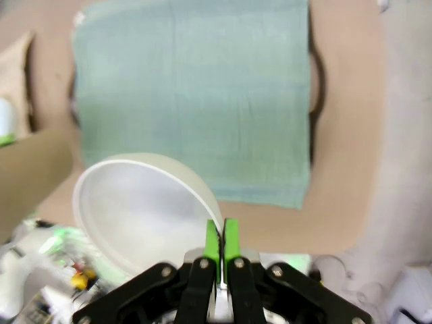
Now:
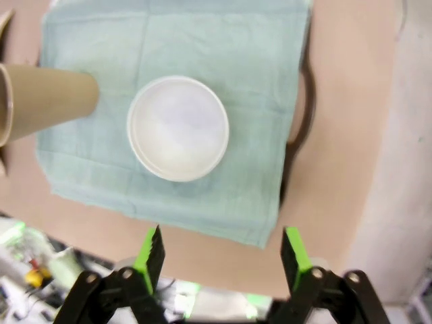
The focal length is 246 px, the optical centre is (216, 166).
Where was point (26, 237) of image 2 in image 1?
[67, 243]
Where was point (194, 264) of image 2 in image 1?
[240, 231]
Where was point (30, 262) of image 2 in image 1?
[72, 267]
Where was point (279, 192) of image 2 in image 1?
[308, 156]
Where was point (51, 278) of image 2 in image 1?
[96, 278]
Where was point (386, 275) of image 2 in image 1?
[410, 235]
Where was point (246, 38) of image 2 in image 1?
[261, 31]
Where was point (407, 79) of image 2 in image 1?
[404, 44]
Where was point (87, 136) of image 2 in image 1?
[132, 132]
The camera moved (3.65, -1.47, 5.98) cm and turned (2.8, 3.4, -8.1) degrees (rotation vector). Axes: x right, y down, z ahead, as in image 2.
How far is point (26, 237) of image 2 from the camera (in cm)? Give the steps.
Match in image 1: (67, 243)
Lens distortion: too large to triangulate
Depth: about 66.6 cm
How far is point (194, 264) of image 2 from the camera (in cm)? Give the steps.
Match in image 1: (240, 231)
Lens distortion: too large to triangulate
Depth: about 37.7 cm
